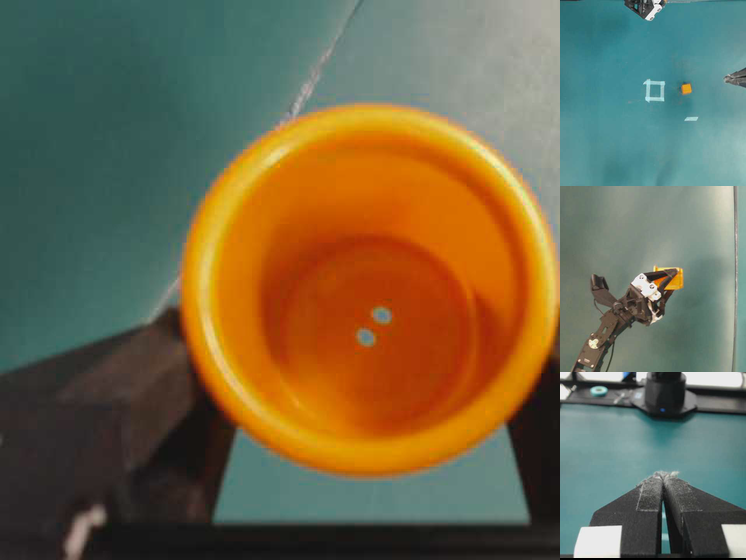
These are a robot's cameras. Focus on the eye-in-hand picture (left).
Input: What's the minimum gripper opening that fits around the orange cup @ column 369, row 287?
a: 112 mm
b: 55 mm
Output: b
Input: Along the viewing direction, how far away is the orange cup @ column 369, row 287?
a: 158 mm
b: 332 mm
Output: a
